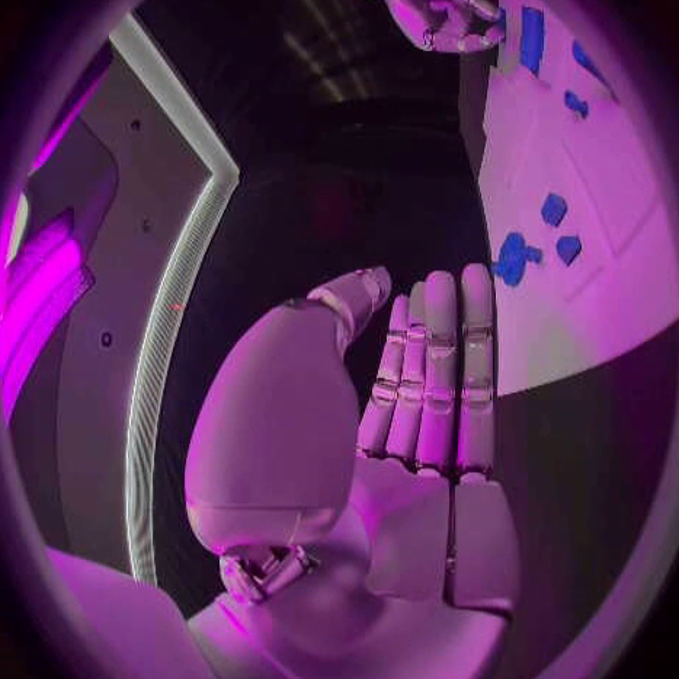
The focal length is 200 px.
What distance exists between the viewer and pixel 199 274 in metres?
1.30

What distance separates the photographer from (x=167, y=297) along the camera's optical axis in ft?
3.76

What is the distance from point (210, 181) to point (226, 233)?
0.60 m

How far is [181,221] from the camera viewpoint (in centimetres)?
119.8

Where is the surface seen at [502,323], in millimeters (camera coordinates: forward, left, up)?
(241, -251, 20)

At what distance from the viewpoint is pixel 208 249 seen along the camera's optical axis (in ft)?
4.44

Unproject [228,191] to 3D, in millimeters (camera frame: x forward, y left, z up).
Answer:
(1495, 1048, 1122)

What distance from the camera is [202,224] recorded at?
1.33 m

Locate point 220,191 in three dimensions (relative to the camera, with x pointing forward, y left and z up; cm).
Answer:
(143.3, 110.5, 109.6)

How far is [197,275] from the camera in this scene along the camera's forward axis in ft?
4.33

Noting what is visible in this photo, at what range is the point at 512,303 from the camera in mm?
208

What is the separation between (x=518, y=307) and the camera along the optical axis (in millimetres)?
192

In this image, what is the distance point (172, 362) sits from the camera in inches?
45.68
